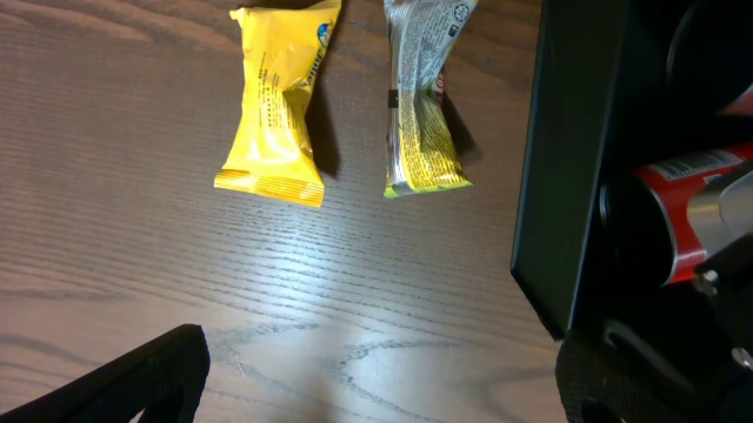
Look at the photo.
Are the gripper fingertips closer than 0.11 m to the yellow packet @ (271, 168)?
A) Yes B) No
B)

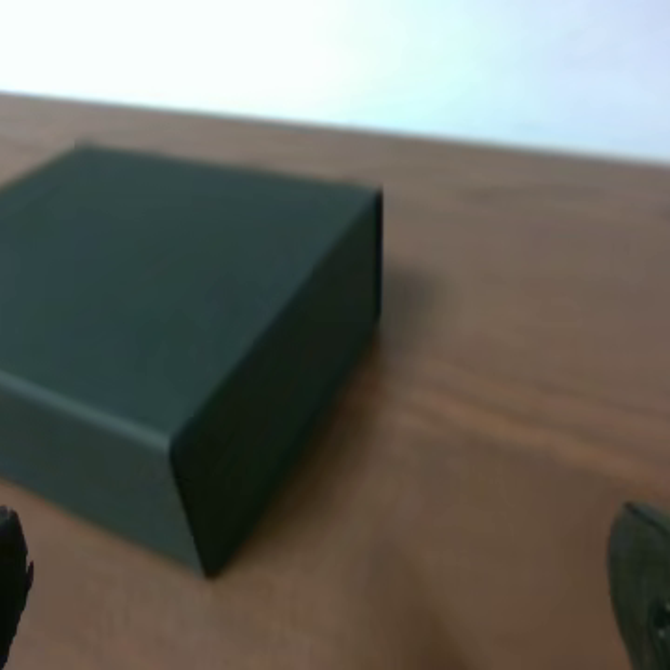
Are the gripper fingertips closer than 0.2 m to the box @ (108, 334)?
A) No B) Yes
B)

